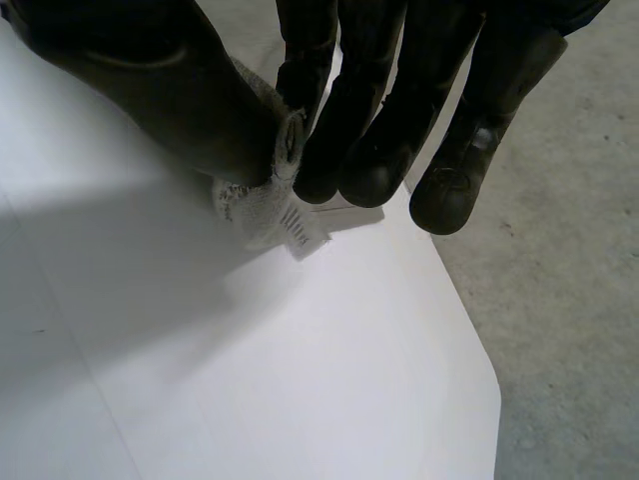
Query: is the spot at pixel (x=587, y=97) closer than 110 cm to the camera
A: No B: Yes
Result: B
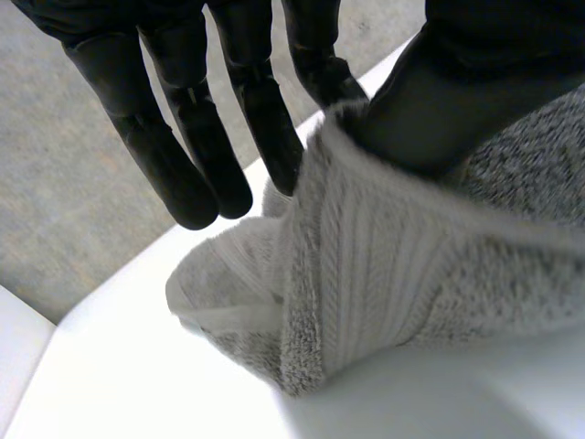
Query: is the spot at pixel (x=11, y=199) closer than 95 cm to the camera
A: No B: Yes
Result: B
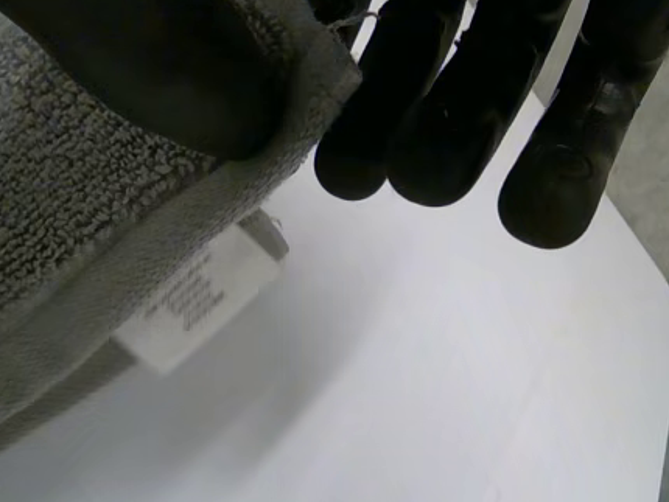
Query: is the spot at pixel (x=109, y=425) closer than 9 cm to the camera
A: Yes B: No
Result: B
